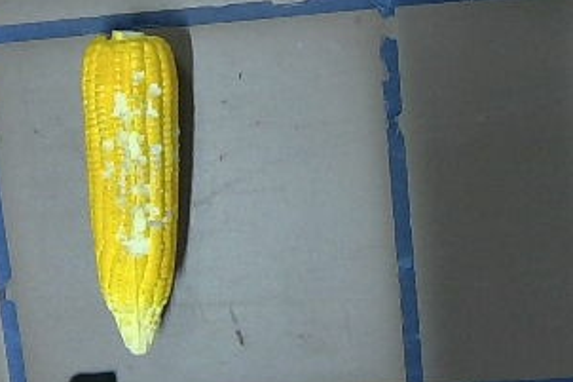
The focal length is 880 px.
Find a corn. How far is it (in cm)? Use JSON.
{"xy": [131, 132], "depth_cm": 46.1}
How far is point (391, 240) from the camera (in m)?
0.51
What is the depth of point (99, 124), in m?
0.46
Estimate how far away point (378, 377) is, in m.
0.53
